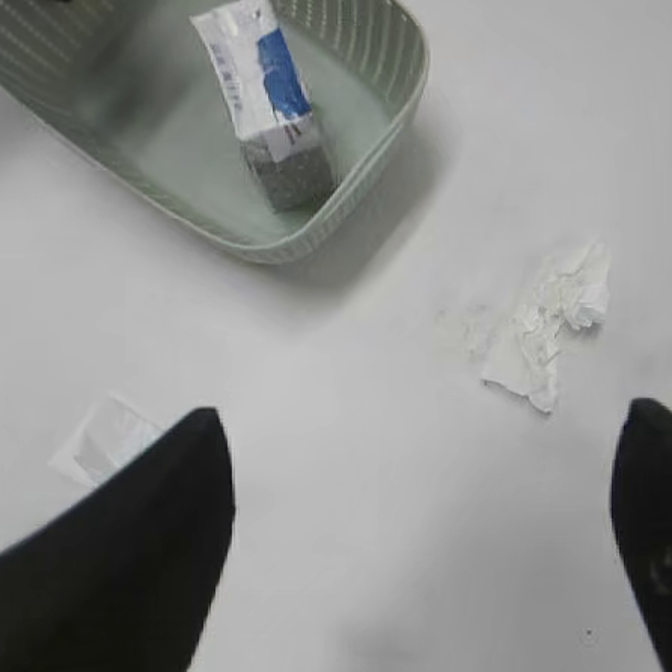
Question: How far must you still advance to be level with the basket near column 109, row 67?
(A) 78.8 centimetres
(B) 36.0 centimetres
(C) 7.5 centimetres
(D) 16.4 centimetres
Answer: B

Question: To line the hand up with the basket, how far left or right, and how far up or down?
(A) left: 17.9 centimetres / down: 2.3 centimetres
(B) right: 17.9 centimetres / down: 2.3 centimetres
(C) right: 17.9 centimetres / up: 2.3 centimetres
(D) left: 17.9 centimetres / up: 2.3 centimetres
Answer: D

